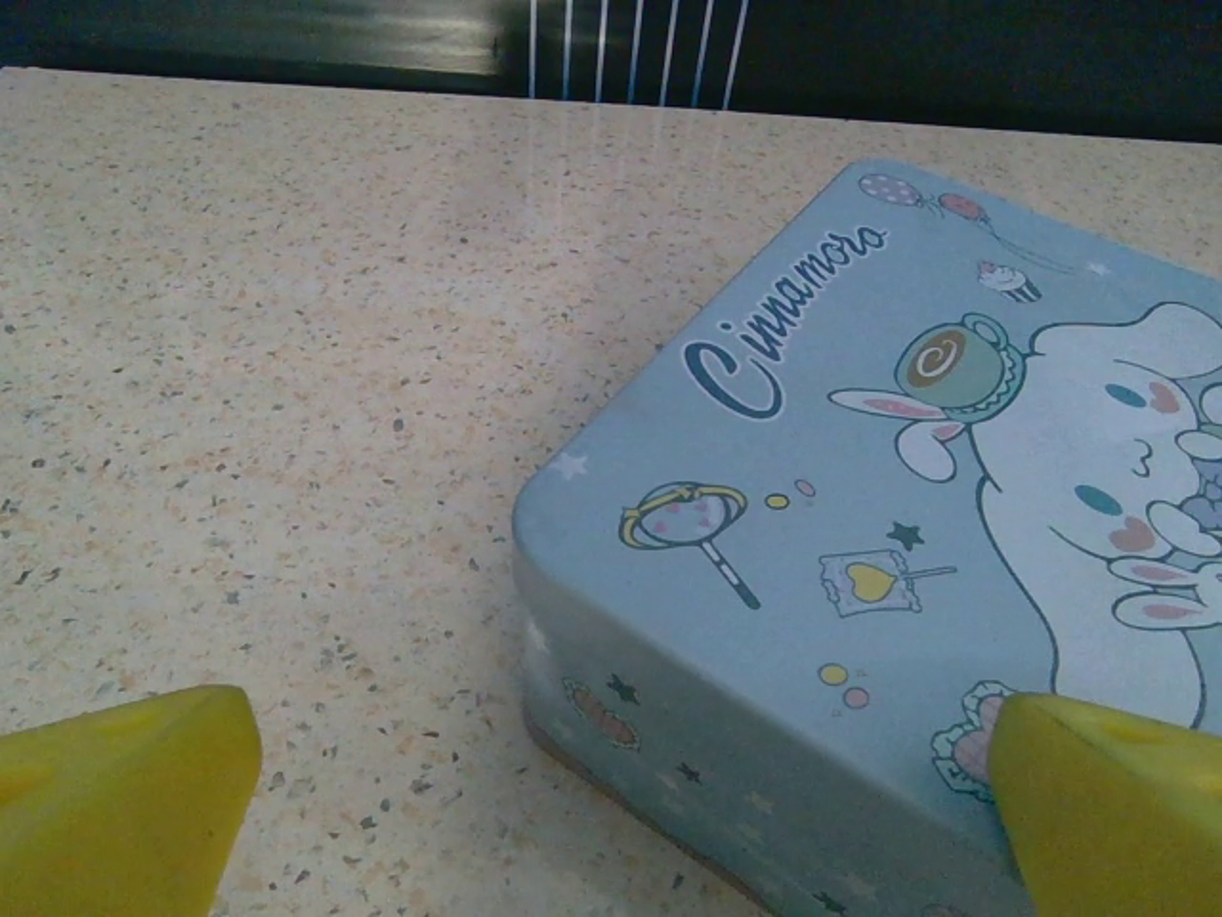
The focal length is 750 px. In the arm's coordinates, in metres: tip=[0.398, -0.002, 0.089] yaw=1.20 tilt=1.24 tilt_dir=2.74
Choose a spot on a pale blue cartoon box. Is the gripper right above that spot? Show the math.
Pale blue cartoon box: pixel (905, 488)
Spot straight below the gripper: (579, 896)
Error right in the picture ≈ 0.049 m
Error up in the picture ≈ 0.047 m
Picture right, in the arm's axes = (cos(yaw), sin(yaw)) = (cos(1.20), sin(1.20)) = (0.362, 0.932)
Picture up, in the arm's axes = (-sin(yaw), cos(yaw)) = (-0.932, 0.362)
Move = error right · picture right + error up · picture up = 0.049 · (0.362, 0.932) + 0.047 · (-0.932, 0.362) = (-0.026, 0.063) m
New position = tip + move = (0.398, -0.002) + (-0.026, 0.063) = (0.372, 0.061) m
Length of the move = √((-0.026)² + 0.063²) = 0.068 m
Lined up (within 0.02 m)? 0.068 ≥ 0.02, so no
